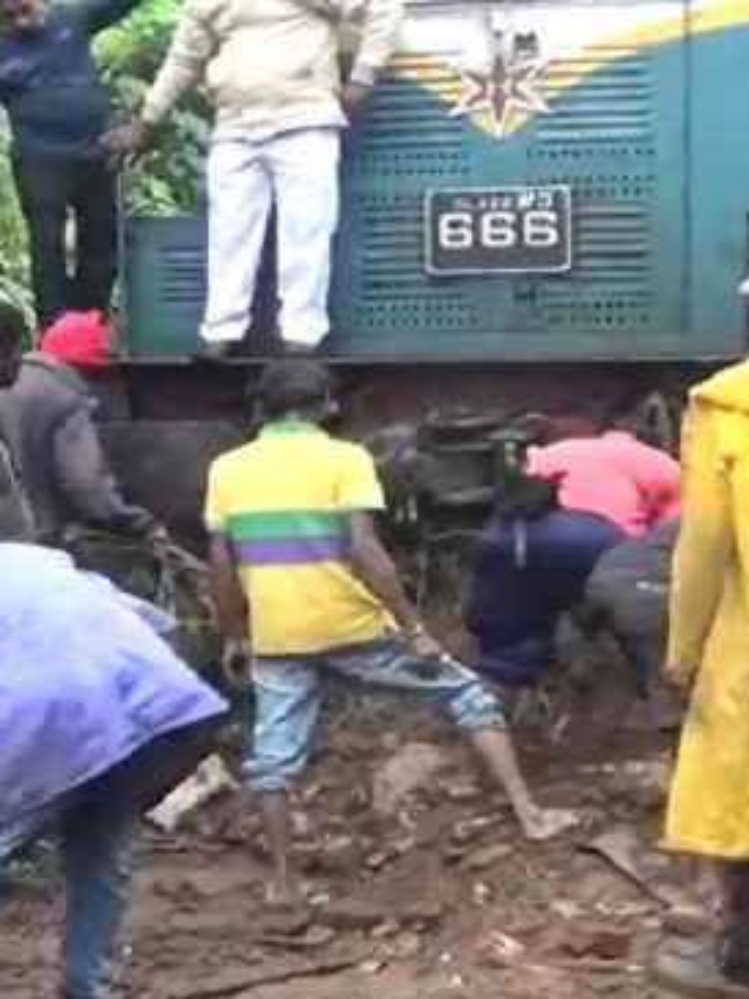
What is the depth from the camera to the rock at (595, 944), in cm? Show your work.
Opposite edges: (559, 938), (631, 945)
Real size across the view ~ 17.2 cm
Apparent size = sqrt((631 - 559)**2 + (945 - 938)**2) = 72 px
Focal length ~ 2630 px
Distance = focal length * real size / apparent size = 2630 * 17.2 / 72 = 628.3 cm
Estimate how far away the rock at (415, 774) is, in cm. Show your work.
Opposite edges: (372, 807), (441, 748)
Real size across the view ~ 27.4 cm
Apparent size = sqrt((441 - 372)**2 + (807 - 748)**2) = 91 px
Distance = focal length * real size / apparent size = 2630 * 27.4 / 91 = 791.9 cm
